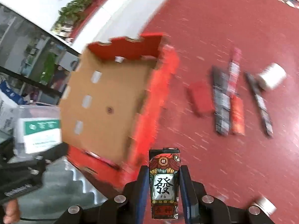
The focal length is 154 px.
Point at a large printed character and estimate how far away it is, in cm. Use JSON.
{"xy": [164, 184], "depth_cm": 11.1}
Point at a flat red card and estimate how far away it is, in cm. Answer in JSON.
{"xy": [200, 99], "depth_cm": 28.5}
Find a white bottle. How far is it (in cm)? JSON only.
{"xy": [272, 76], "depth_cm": 22.0}
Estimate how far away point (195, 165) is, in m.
0.273
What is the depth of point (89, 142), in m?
0.366
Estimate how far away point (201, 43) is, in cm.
31.2
